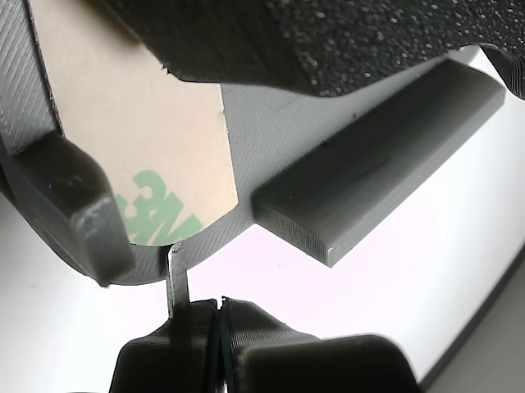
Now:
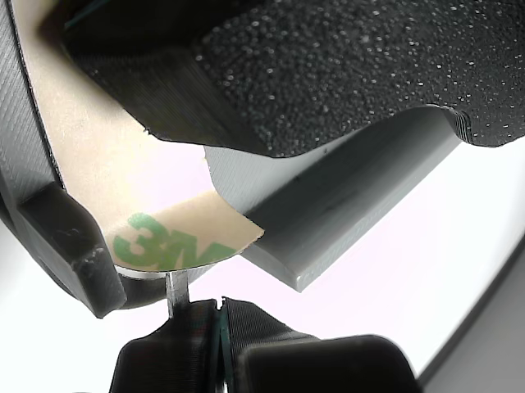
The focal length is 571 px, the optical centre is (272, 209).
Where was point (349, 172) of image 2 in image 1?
[380, 138]
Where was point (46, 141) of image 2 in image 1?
[46, 81]
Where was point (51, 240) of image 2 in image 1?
[47, 192]
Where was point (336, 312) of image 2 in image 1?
[351, 299]
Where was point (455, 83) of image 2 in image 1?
[516, 21]
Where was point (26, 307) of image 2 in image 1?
[24, 287]
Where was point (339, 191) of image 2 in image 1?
[371, 158]
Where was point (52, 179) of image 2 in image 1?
[53, 127]
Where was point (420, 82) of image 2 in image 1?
[482, 14]
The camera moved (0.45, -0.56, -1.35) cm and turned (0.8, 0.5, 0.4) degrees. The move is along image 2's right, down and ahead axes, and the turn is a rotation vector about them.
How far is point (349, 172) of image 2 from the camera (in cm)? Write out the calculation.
In image 1: (380, 138)
Lens distortion: small
With the camera's turn undone = (380, 138) rotated by (-0.8, -0.5, -0.4) degrees = (374, 145)
Parallax in y = 145 - 172 = -27 px
Pixels from centre = 145 - 209 = -64 px
Depth = (focal length * move down - pixels from centre * move ahead) / parallax = (571 * (-0.56) - (-64) * (-1.35)) / (-27) = (-319.76 - 86.4) / (-27) = -406.16 / (-27) = 15.0 cm
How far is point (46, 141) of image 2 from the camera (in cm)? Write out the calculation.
In image 1: (46, 81)
Lens distortion: too large to triangulate
Depth ~ 8.6 cm
